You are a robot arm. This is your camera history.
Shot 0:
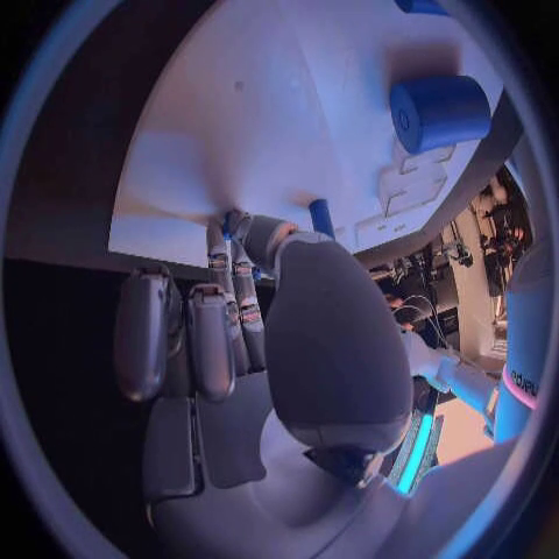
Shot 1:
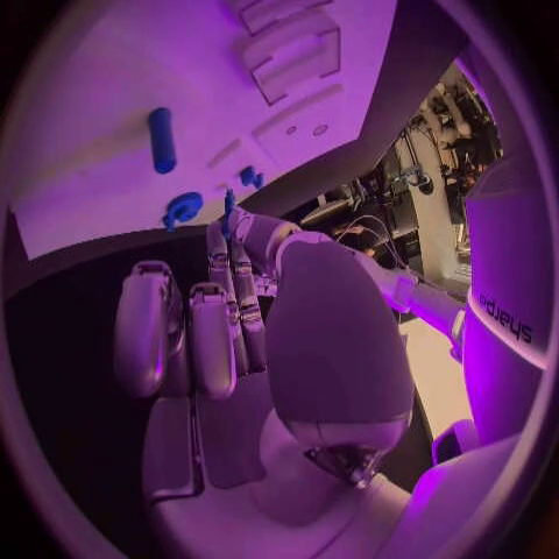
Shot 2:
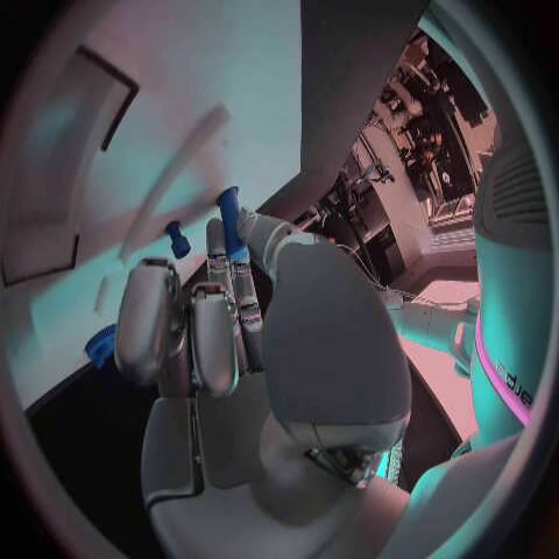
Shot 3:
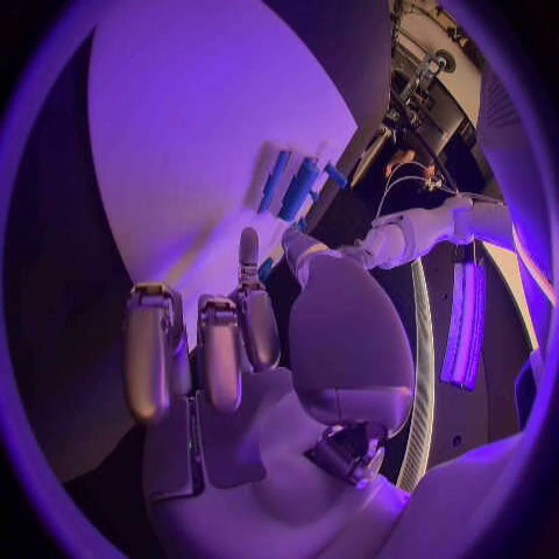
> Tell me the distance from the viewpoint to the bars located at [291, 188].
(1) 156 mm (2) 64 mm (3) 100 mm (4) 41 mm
1
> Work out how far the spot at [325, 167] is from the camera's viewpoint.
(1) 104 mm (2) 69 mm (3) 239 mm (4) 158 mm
3
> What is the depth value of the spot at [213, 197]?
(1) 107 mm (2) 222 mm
1
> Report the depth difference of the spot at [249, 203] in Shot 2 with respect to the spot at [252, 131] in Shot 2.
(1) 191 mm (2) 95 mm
2
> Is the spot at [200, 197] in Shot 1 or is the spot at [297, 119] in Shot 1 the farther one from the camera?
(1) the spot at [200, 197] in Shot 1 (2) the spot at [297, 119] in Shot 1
1
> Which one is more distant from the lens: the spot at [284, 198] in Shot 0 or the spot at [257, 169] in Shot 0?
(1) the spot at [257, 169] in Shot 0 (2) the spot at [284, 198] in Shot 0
2
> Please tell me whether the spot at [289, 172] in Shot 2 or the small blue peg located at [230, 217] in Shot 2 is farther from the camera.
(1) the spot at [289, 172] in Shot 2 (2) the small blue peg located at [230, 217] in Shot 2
1
